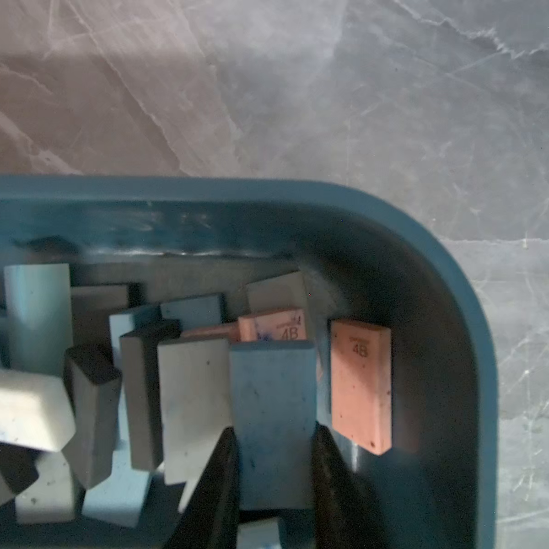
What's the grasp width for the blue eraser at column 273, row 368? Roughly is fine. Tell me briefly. About 2 centimeters.
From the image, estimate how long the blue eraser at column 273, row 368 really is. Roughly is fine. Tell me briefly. Around 5 centimeters, longest side.
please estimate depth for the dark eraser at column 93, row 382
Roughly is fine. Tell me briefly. Roughly 11 centimeters from the viewpoint.
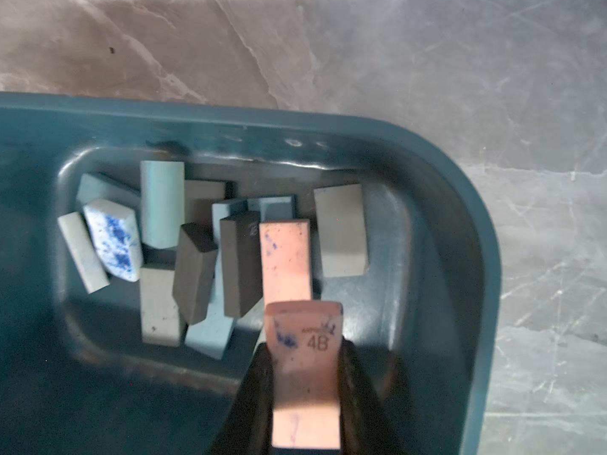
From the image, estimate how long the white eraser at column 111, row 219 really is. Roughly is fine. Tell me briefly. Around 4 centimeters, longest side.
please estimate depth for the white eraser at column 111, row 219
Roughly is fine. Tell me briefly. Roughly 15 centimeters from the viewpoint.
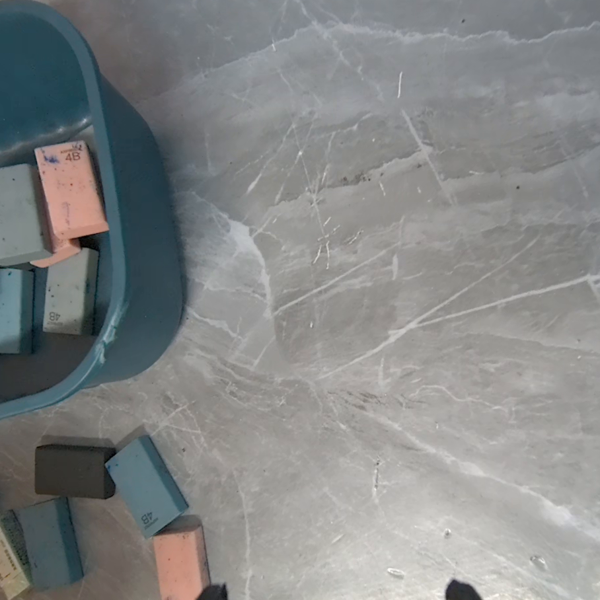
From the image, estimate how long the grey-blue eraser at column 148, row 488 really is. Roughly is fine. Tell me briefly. Around 4 centimeters, longest side.
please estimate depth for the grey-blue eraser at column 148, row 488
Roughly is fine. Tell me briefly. Roughly 23 centimeters from the viewpoint.
